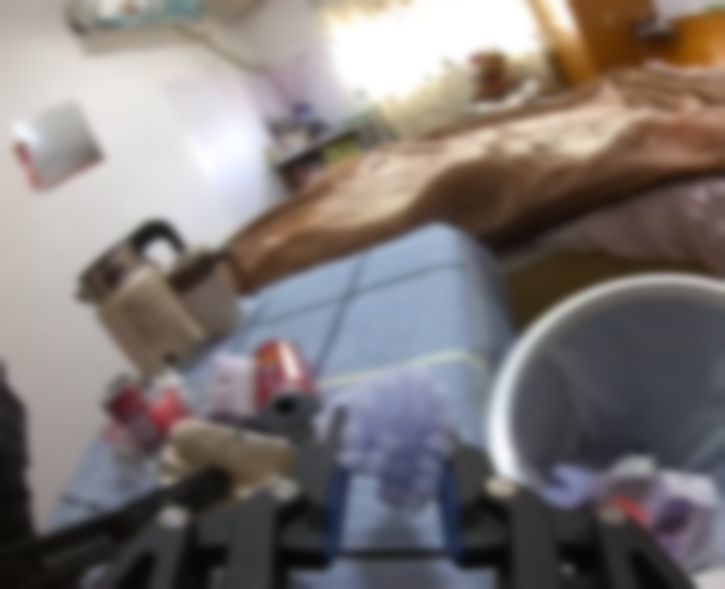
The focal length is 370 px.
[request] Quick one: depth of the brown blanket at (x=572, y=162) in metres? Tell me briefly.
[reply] Roughly 0.573 m.
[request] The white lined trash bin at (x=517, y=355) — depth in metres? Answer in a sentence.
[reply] The white lined trash bin at (x=517, y=355) sits about 0.238 m away.
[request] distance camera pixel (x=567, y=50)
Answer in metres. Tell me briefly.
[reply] 1.642 m.
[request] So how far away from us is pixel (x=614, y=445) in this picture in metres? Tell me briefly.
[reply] Estimated at 0.266 m.
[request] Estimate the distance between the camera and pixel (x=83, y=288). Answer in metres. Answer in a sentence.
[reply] Pixel (x=83, y=288) sits about 0.478 m away.
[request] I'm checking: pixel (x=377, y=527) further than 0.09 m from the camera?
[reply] Yes
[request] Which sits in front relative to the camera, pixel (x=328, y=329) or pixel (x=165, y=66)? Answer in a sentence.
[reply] Pixel (x=328, y=329) is closer.
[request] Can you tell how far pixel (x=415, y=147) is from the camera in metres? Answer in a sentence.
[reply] Pixel (x=415, y=147) sits about 1.533 m away.
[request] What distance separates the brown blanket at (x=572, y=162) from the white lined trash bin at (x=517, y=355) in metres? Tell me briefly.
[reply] Roughly 0.520 m in a straight line.
